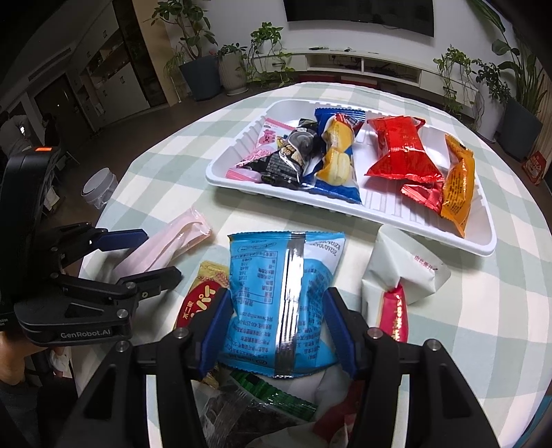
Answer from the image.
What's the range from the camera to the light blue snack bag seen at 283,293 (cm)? Around 10.6 cm.
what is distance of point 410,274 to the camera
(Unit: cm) Around 10.0 cm.
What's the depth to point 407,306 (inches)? That's 4.8 in.
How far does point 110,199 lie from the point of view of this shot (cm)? Maybe 27.2 cm.
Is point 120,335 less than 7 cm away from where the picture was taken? no
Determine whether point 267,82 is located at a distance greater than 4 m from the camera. no
